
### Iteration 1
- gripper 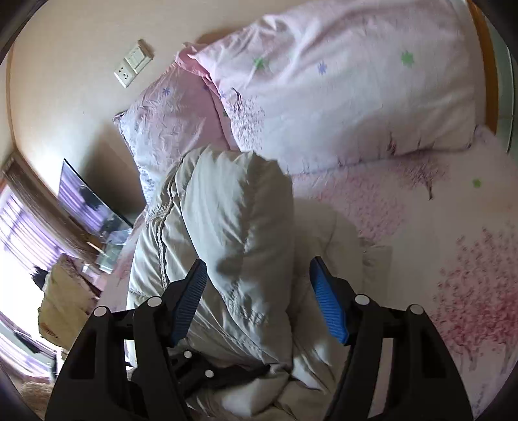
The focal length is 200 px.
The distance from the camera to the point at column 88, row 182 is 71 centimetres.

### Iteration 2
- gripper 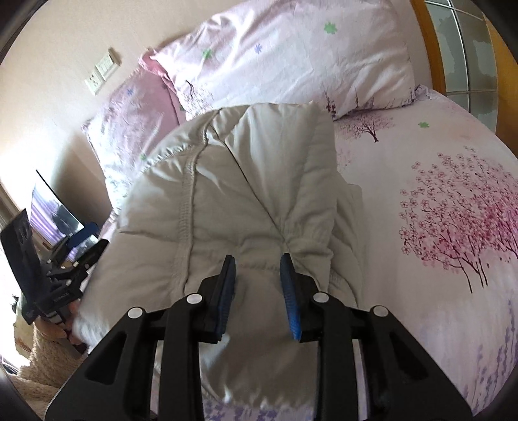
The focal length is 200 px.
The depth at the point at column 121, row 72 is 38 centimetres.
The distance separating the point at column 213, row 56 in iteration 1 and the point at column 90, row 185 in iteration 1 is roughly 89 centimetres.

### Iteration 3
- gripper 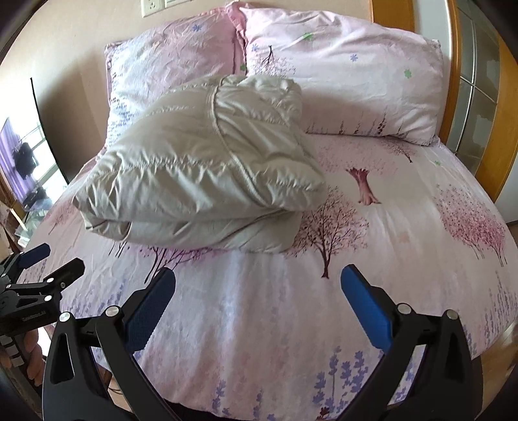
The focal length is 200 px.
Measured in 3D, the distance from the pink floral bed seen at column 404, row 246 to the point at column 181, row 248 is 27 centimetres.
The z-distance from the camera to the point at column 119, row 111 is 41 centimetres.
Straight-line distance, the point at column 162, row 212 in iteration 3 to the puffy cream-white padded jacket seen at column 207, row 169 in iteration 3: 5 centimetres.
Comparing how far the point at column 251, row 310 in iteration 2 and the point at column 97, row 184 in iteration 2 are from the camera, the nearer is the point at column 251, row 310 in iteration 2.
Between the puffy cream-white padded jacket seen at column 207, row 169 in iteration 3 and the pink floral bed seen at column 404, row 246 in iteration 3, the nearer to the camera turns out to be the puffy cream-white padded jacket.
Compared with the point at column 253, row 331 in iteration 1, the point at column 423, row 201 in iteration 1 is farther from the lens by 10 centimetres.
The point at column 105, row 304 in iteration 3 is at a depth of 16 centimetres.
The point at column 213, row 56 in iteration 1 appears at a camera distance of 29 centimetres.
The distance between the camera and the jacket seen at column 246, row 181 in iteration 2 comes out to 14 centimetres.
